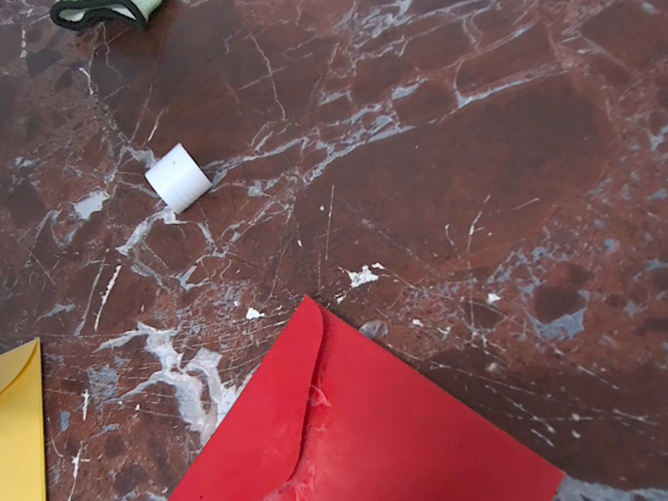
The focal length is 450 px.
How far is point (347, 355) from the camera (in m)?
0.179
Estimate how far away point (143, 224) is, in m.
0.232
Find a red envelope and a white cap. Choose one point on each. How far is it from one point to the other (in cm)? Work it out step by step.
Red envelope: pixel (342, 446), depth ≈ 16.7 cm
White cap: pixel (178, 180), depth ≈ 21.0 cm
Offset across the image ≈ 12.5 cm
Depth offset = 21.0 - 16.7 = 4.3 cm
Total distance = √(offset across the image² + depth offset²) = √(12.5² + 4.3²) = 13.2 cm
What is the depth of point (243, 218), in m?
0.218
